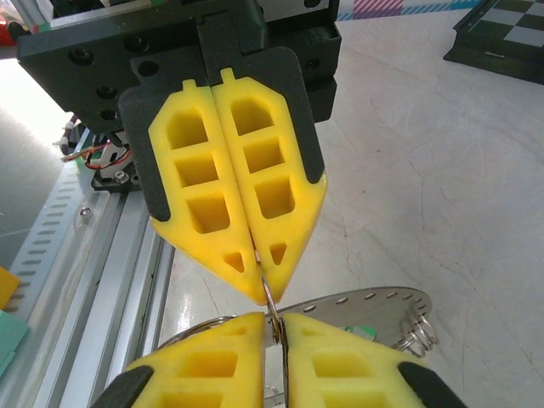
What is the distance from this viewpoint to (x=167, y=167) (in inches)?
3.58

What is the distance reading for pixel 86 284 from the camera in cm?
28.2

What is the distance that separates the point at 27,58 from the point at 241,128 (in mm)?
64

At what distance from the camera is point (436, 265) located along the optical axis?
264 mm

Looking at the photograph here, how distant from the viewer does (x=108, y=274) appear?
11.30 inches

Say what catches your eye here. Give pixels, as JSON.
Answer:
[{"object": "keyring", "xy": [274, 325]}]

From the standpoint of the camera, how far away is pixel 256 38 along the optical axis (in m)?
0.095

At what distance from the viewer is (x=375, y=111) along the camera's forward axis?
39.3 cm

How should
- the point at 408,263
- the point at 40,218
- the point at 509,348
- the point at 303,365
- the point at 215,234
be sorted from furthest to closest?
the point at 40,218 → the point at 408,263 → the point at 509,348 → the point at 215,234 → the point at 303,365

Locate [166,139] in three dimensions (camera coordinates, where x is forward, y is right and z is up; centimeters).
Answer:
(9.1, -2.8, 1.8)

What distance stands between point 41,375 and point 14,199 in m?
0.201

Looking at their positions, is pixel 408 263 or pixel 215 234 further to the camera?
pixel 408 263

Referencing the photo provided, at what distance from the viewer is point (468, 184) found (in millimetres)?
312

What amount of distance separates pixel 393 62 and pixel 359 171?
219mm

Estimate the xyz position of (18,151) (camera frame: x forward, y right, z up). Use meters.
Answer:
(0.403, -0.304, 0.065)

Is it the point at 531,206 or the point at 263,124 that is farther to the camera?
the point at 531,206

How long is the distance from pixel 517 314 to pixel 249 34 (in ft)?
0.863

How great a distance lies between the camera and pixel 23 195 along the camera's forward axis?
1.165 feet
